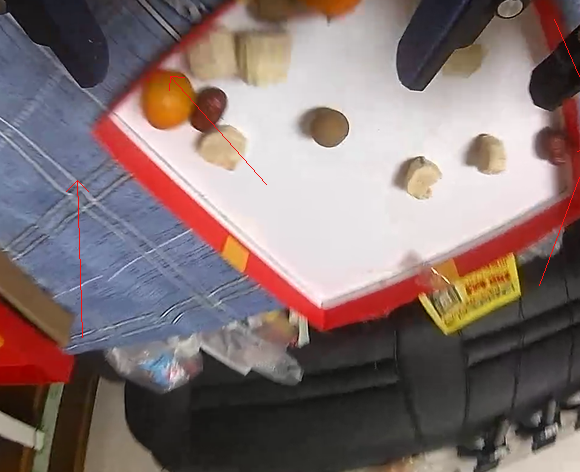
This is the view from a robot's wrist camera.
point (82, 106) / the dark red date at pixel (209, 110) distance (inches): 3.6
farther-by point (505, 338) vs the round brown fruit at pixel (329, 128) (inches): 29.0
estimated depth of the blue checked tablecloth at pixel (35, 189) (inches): 9.8
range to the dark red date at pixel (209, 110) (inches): 7.6
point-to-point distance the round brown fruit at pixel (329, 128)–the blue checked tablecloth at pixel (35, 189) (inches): 9.2
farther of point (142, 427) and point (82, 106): point (142, 427)
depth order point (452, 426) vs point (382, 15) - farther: point (452, 426)
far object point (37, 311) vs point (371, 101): point (37, 311)
